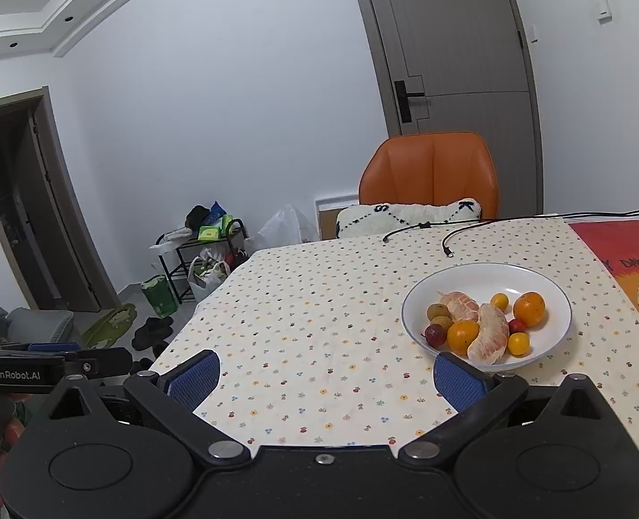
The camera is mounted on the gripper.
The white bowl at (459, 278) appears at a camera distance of 17 in.
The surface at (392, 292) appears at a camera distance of 20 in.
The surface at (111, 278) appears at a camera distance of 101 in.
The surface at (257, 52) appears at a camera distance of 66 in.
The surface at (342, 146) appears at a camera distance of 72 in.
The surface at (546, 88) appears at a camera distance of 50 in.
